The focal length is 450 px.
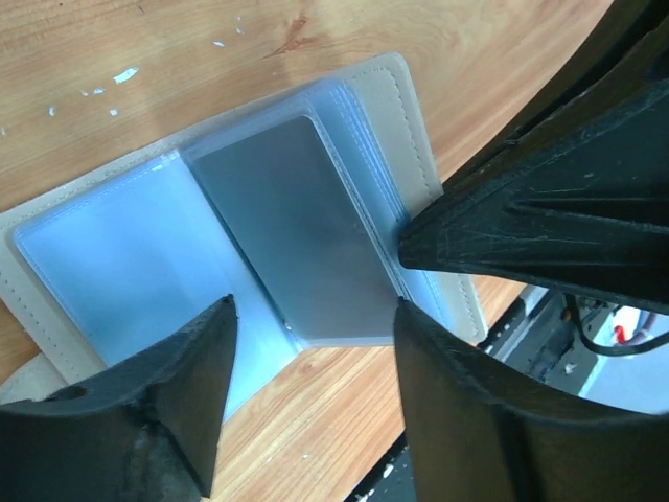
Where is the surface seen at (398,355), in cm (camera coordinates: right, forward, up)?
(1.9, 13.9, -3.2)

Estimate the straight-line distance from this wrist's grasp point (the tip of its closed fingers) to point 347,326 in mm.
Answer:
25

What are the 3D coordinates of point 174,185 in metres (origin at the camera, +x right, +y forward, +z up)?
(-0.056, 0.157, 0.023)

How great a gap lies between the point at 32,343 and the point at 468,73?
0.826 ft

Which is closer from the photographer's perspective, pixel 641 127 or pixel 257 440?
pixel 641 127

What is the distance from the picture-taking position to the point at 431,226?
0.131 metres

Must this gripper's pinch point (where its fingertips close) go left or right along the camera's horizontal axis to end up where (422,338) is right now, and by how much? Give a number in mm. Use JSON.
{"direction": "right", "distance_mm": 28}

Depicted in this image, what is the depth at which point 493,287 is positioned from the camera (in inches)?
11.64

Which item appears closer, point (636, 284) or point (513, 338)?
point (636, 284)

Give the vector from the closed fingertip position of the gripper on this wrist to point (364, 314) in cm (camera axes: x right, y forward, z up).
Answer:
(1.7, 1.1, -0.3)

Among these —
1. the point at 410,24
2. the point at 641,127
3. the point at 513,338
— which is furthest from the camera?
the point at 513,338

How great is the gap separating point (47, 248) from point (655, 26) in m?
0.170

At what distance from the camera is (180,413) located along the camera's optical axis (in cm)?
8.4

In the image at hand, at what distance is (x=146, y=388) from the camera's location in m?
0.076

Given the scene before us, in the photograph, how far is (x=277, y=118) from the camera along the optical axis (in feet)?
0.429

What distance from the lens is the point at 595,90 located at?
0.352 feet

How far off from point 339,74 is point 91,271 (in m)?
0.097

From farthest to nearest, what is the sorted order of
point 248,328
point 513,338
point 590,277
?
point 513,338
point 248,328
point 590,277

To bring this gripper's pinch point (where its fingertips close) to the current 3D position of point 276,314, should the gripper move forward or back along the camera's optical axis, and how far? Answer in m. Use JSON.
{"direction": "forward", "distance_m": 0.035}

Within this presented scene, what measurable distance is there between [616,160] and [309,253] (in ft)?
0.303

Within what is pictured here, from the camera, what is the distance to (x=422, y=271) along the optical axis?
14.6 centimetres

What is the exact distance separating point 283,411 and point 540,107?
153mm

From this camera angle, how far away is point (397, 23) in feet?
0.745

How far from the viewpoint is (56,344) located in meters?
0.138

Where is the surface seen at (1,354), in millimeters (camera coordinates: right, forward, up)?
(-100, 131, -31)

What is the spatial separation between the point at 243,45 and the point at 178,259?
87 mm

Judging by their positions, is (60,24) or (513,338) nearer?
(60,24)
